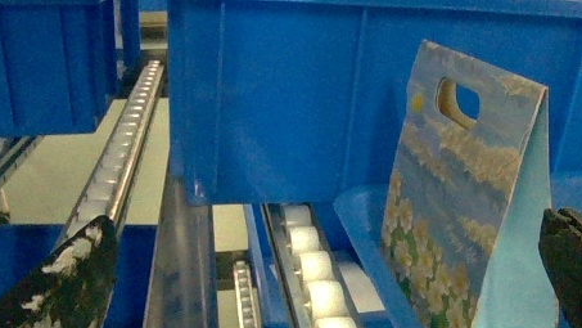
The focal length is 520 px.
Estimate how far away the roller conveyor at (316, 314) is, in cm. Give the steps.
Actual span: about 4.2 cm
Opposite edges: (291, 325), (351, 300)
Span in pixels = sqrt((351 - 291)^2 + (325 - 300)^2) = 65 px
Distance from the camera = focal length * actual span / span in pixels = 520 * 4.2 / 65 = 33.6 cm
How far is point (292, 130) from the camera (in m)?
0.39
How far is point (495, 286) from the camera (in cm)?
24.8
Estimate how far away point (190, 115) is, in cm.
37.6
